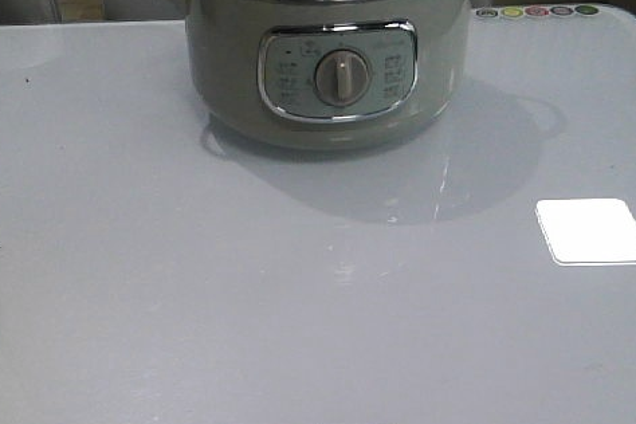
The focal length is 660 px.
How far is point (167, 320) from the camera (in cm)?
44.3
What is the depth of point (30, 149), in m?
0.599
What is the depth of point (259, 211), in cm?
52.4
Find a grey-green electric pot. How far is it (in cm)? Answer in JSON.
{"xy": [299, 70], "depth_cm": 49.3}
